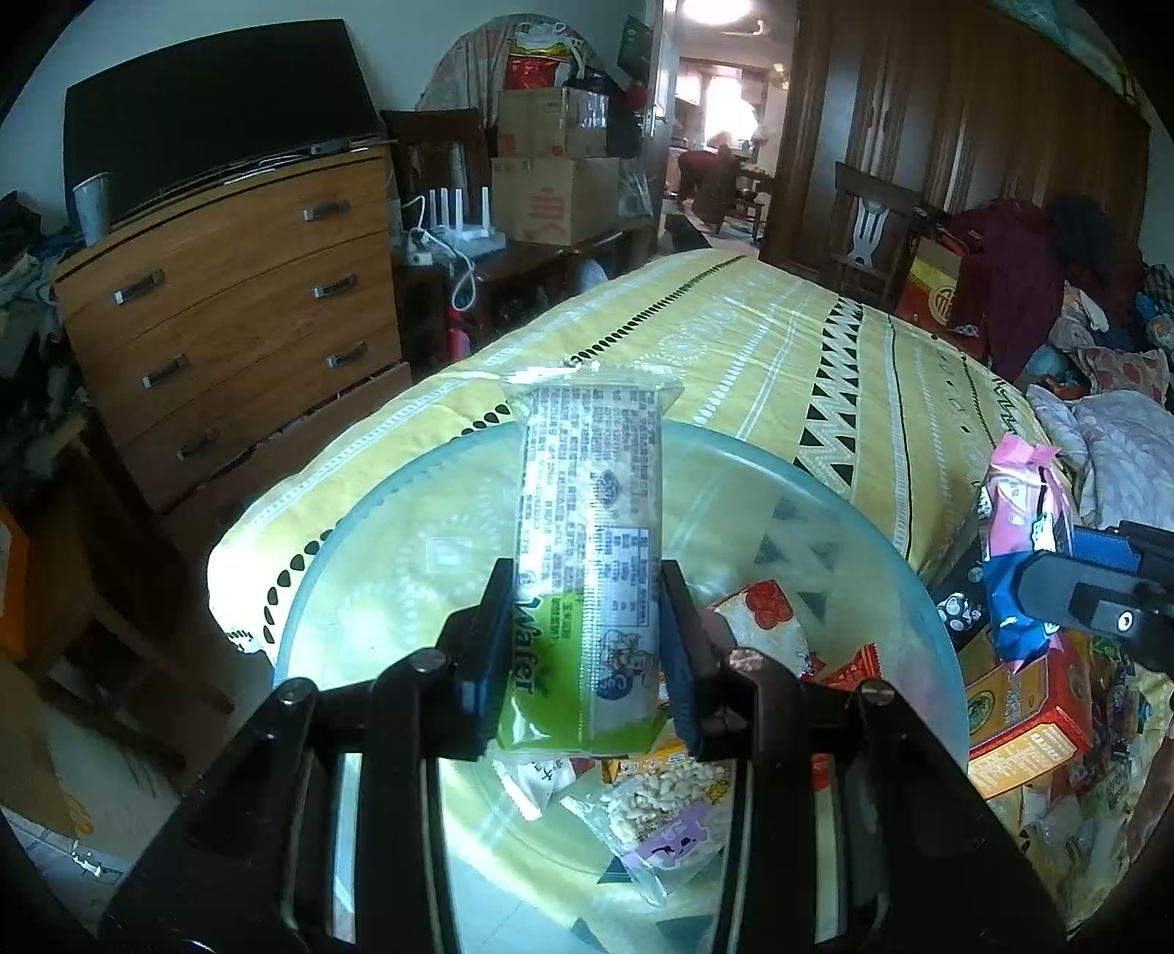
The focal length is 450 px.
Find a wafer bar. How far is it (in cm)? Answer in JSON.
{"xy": [591, 558], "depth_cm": 10.3}
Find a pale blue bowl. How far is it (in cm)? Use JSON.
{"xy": [345, 558], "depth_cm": 19.0}
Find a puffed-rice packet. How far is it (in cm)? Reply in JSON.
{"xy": [661, 815], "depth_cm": 19.1}
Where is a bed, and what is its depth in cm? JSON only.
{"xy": [808, 368], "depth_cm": 67.9}
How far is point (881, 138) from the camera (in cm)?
122.9
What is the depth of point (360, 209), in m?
0.802
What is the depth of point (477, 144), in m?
1.285
